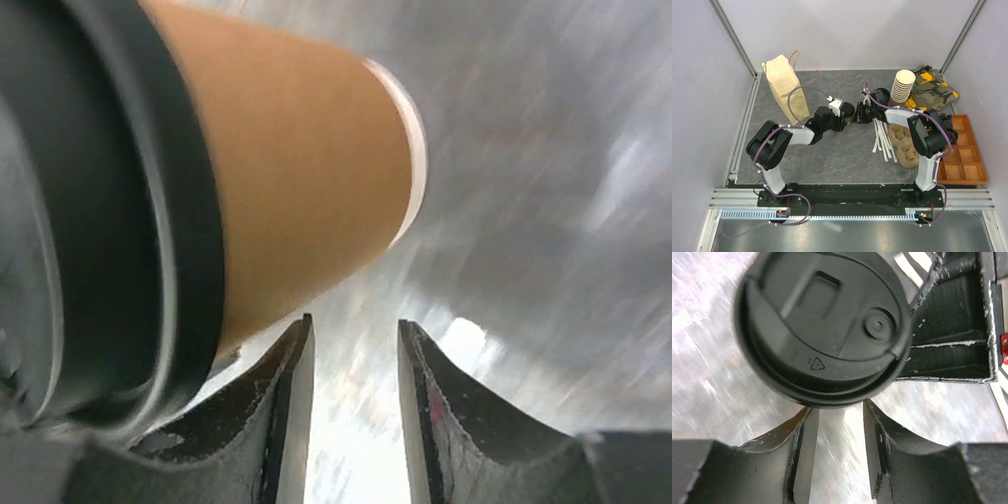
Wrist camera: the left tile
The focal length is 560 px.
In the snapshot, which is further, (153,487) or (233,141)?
(233,141)

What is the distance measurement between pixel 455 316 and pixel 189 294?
91 mm

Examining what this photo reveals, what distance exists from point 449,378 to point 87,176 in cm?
6.9

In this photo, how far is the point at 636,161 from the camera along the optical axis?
11.9cm

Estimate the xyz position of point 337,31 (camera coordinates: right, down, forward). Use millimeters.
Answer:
(1, -64, 163)

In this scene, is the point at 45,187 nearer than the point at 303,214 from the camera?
Yes

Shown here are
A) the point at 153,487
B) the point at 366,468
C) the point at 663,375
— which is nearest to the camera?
the point at 153,487

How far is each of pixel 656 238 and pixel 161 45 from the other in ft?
0.353

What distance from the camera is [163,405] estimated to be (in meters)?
0.095

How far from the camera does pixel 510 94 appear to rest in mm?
134

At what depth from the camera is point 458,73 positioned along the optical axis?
142mm

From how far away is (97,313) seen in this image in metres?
0.084

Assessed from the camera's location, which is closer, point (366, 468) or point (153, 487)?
point (153, 487)

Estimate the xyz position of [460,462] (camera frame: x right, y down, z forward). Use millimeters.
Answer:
(15, 25, 64)

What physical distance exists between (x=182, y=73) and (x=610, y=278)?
0.104 m

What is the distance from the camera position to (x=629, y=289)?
0.126m

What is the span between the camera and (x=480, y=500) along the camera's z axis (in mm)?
52

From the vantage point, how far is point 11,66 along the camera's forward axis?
0.263 feet

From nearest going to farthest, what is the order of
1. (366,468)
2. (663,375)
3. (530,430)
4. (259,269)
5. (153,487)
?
(153,487)
(530,430)
(259,269)
(663,375)
(366,468)

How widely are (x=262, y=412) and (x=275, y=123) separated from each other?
49 mm

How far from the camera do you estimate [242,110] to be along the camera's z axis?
9.3 centimetres

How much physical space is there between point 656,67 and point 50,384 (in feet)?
0.423

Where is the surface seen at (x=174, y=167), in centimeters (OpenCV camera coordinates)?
(-2.3, -1.2, 8.1)
